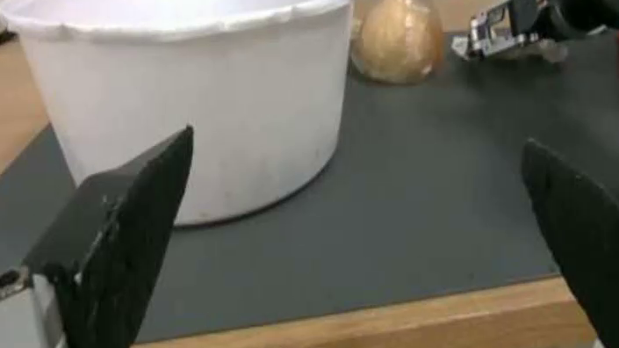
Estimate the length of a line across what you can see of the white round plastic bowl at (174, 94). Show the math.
Real size ≈ 16.7 cm
Opposite edges: (47, 107), (344, 78)
Size in pixels = √((344 − 47)² + (107 − 78)²) = 298 px
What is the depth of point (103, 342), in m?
0.082
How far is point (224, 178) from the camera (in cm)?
22.6
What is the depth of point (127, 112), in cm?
20.3
